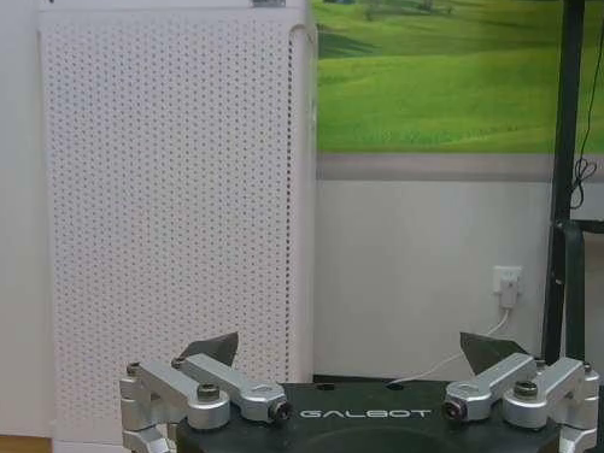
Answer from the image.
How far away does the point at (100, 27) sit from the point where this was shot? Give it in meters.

0.980 m

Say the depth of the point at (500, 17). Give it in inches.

53.2 in

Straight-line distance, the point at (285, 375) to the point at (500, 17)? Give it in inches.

45.8 in

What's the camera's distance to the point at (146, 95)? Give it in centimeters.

97.6 cm

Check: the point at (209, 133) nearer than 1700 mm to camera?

yes

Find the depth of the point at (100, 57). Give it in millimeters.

985 mm

